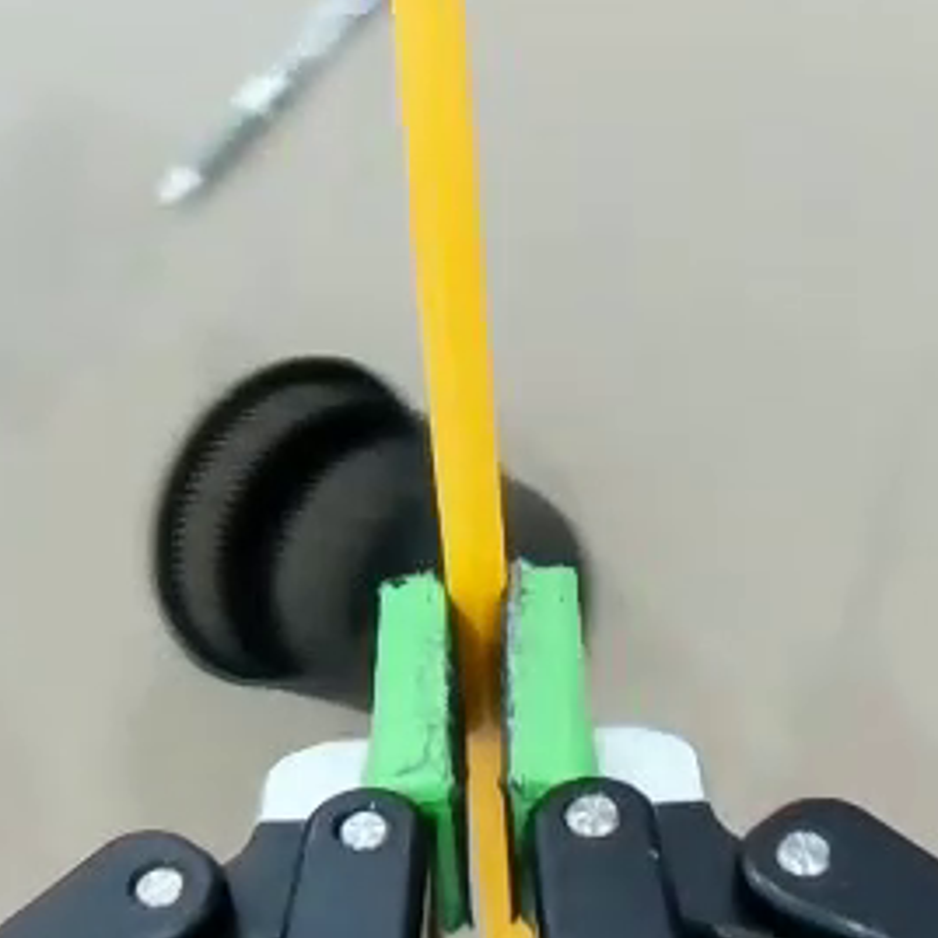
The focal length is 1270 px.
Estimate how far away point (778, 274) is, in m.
0.369
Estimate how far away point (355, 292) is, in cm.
43.5
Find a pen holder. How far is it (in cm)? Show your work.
Pixel: (260, 526)
Opposite edges: (225, 676), (376, 376)
Span in the image = sqrt((376 - 225)**2 + (676 - 376)**2) = 336 px
Real span ~ 8.1 cm
Depth = focal length * real span / span in the image = 1270 * 8.1 / 336 = 30.6 cm
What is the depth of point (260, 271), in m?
0.457
